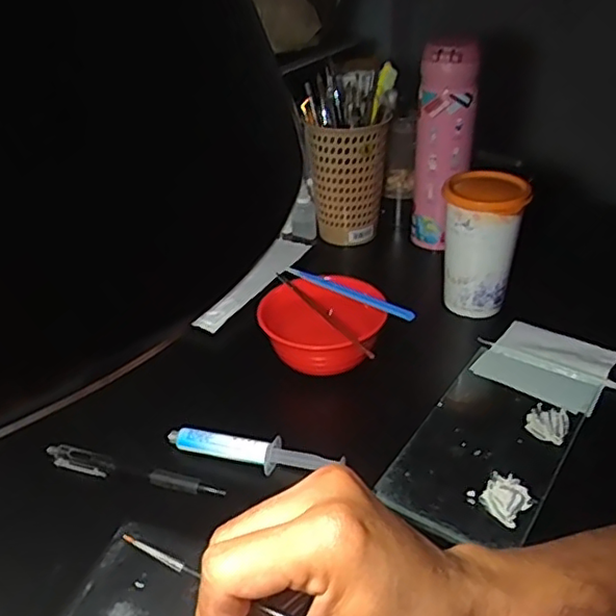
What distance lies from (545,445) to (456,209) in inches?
8.51

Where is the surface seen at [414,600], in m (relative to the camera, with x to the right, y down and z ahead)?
(0.040, 0.110, 0.238)

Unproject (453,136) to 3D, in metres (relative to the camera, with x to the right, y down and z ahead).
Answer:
(0.151, -0.179, 0.661)

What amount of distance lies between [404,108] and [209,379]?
372 mm

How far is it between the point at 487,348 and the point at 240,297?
24.5 cm

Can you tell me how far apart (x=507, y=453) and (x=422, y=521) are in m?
0.09

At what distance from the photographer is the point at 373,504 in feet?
0.84

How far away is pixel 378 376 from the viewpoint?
1.908 ft

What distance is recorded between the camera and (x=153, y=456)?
484 millimetres

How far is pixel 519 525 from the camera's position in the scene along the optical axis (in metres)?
0.41

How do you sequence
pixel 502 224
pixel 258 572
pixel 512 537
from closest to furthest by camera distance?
pixel 258 572, pixel 512 537, pixel 502 224

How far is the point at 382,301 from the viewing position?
0.55 metres

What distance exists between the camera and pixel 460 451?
0.47m

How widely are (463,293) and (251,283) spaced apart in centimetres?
21.4

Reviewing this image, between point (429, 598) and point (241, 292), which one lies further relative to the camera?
point (241, 292)

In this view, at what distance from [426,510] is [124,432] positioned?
0.24m

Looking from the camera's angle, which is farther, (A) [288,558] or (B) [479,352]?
(B) [479,352]

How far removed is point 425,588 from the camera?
24.2cm

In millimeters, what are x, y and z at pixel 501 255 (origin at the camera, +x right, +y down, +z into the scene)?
(174, -47, 572)

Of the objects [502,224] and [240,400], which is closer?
[502,224]

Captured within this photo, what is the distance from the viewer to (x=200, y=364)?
610 mm

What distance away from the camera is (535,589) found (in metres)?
0.27

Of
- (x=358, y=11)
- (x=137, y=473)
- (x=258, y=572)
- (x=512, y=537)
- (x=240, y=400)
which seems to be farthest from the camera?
(x=358, y=11)
